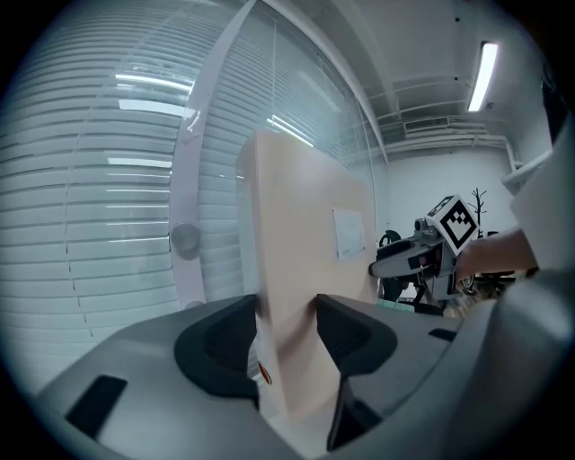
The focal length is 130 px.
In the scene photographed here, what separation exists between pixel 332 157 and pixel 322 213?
439 mm

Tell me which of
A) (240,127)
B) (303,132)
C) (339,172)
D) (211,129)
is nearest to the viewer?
(339,172)

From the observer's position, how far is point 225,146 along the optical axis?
0.615ft

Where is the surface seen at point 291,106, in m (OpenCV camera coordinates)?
(0.012, -0.341, 0.298)

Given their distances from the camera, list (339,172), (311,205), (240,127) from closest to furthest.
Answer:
(311,205) → (339,172) → (240,127)

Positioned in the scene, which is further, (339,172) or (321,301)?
(339,172)

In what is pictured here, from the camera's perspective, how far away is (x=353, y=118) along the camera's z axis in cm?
73.7

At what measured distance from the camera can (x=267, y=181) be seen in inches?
3.71

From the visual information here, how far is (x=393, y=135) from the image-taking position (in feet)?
7.435

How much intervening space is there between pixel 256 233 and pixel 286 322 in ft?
0.239

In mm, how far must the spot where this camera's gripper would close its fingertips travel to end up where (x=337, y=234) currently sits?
65

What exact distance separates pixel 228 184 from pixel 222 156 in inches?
1.82

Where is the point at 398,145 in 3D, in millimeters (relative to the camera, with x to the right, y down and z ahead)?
(2409, -1838, 2165)

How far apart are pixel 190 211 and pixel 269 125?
0.245 m

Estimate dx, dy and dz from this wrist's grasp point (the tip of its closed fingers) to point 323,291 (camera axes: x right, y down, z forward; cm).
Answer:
(2.4, 0.1, 0.1)

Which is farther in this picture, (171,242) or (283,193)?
(171,242)

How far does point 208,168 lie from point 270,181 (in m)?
0.137

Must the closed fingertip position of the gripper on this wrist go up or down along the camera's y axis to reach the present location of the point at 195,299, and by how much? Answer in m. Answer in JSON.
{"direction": "down", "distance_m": 0.033}

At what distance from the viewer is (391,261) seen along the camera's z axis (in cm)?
16.9

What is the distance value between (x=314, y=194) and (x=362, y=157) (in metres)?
0.908

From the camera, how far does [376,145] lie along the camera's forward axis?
4.784ft

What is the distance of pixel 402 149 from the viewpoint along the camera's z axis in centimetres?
222.8

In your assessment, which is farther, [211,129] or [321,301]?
[211,129]

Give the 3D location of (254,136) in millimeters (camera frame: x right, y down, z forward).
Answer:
(-26, -74, 93)

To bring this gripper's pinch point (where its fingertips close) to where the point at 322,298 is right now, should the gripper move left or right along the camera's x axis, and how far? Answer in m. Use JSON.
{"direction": "right", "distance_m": 0.019}

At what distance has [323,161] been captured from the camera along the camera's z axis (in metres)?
0.125

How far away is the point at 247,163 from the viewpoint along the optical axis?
0.323ft
